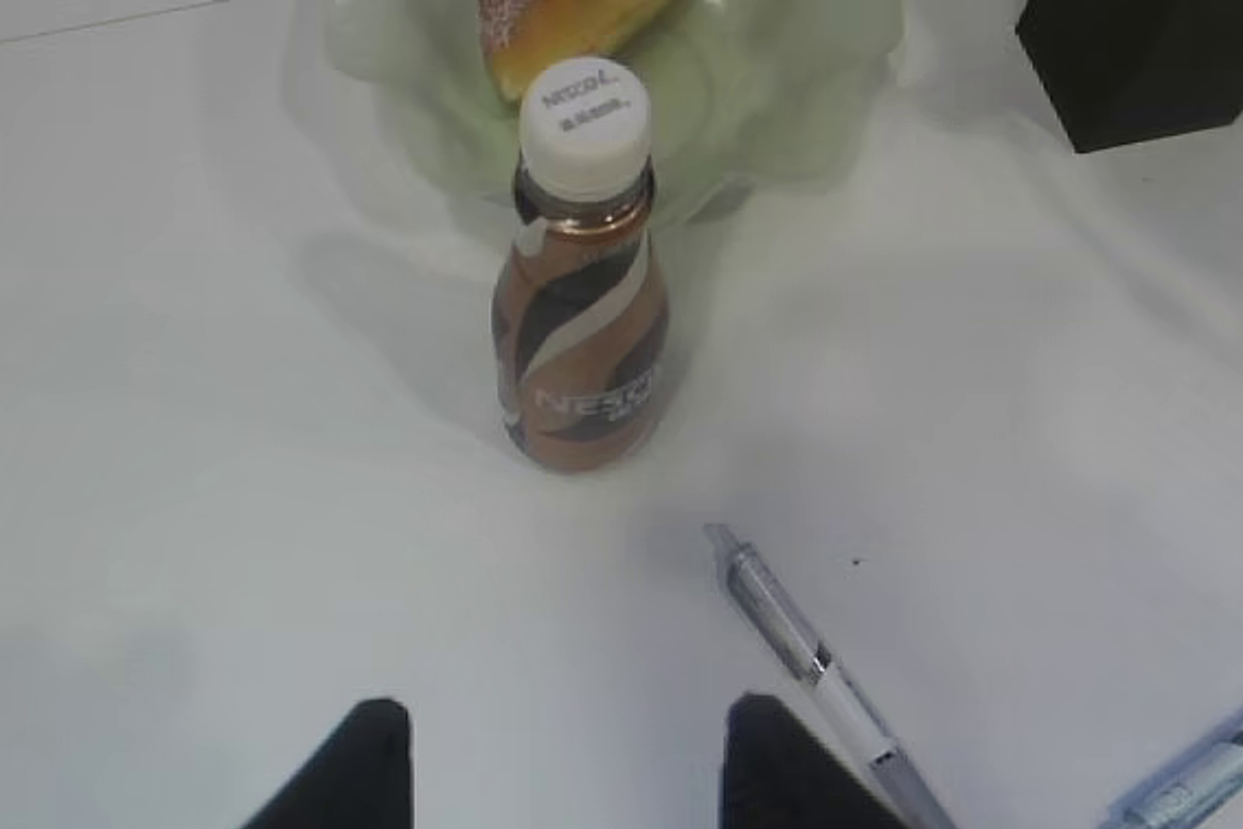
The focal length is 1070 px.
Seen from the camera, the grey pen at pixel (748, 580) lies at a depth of 37.5 cm.
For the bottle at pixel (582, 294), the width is 4.3 cm.
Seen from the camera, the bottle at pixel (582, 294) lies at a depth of 30.0 cm.
